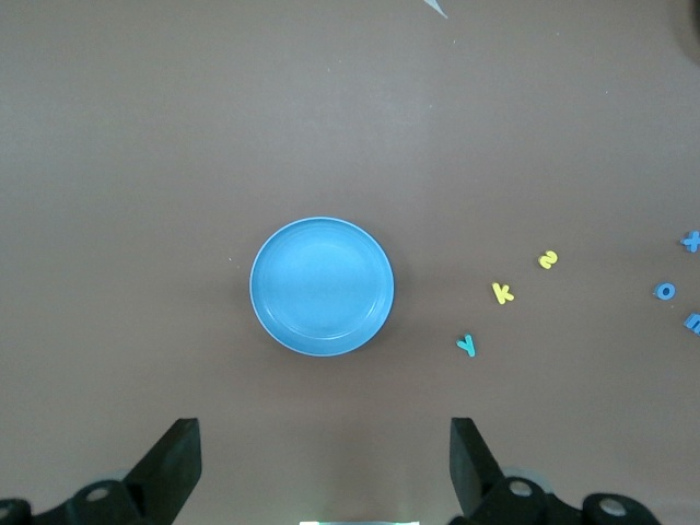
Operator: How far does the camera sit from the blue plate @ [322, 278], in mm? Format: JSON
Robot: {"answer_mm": 600}
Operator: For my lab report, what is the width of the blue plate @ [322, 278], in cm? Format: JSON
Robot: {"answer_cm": 19.6}
